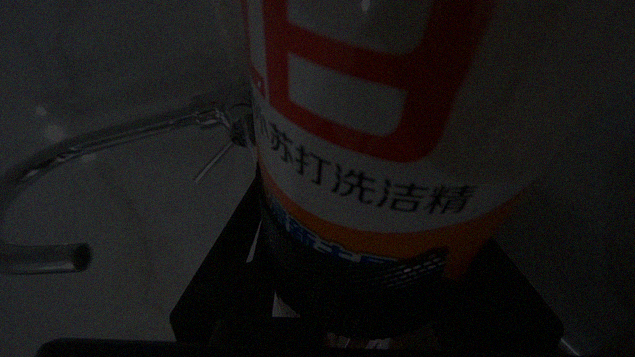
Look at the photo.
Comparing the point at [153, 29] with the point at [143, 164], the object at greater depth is the point at [143, 164].
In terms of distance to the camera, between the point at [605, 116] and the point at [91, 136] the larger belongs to the point at [91, 136].
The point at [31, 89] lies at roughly thirty-eight centimetres from the camera.
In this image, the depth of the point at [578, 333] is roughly thirty-eight centimetres.
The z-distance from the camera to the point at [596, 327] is thirty-six centimetres.
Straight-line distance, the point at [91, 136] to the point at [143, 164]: fifteen centimetres.
